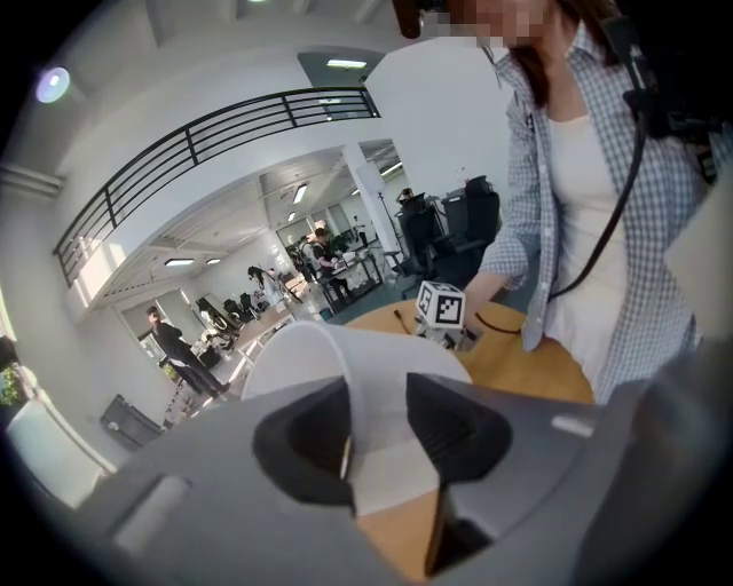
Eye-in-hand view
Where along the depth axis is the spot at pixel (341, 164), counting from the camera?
Around 2.95 metres.
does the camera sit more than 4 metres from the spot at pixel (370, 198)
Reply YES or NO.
NO.
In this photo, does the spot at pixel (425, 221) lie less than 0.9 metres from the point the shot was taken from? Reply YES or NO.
NO.
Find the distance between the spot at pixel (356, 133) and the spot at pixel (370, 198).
Around 1.18 metres.
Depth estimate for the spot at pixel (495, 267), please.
Around 0.32 metres.
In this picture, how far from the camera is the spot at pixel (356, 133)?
Around 2.13 metres.
